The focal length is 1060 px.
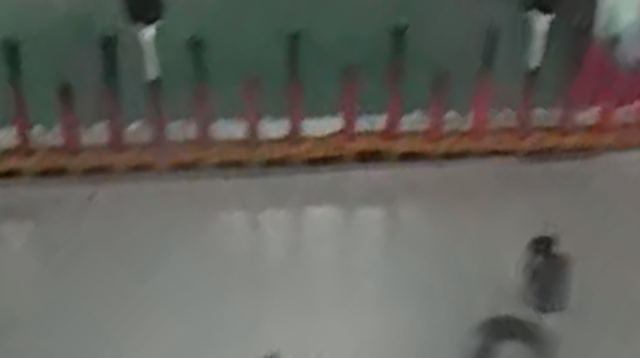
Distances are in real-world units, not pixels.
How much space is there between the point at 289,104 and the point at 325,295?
227 millimetres

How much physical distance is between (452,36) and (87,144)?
426 mm

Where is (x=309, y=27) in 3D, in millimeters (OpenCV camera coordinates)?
(-11, -168, 1178)

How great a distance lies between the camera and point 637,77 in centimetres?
161.2

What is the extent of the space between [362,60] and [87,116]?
32.1 centimetres

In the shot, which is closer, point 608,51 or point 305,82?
point 305,82

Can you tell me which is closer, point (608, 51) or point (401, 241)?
point (401, 241)

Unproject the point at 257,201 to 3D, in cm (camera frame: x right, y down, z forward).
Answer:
(-7.1, 2.6, 120.3)

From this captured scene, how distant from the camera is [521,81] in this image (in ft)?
3.988

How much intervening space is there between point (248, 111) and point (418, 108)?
198 mm

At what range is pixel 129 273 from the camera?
118.6 centimetres

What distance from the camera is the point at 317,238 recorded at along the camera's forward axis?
119.1 cm

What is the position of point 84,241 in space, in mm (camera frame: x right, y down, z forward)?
(-262, 70, 1182)

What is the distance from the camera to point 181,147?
1.222 m

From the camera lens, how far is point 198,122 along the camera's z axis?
1213 mm

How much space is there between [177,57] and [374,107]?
238 millimetres

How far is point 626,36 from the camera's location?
1.599 meters

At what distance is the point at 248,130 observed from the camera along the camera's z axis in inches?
48.59

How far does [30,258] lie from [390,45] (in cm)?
46.6

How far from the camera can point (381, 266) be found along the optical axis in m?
1.137
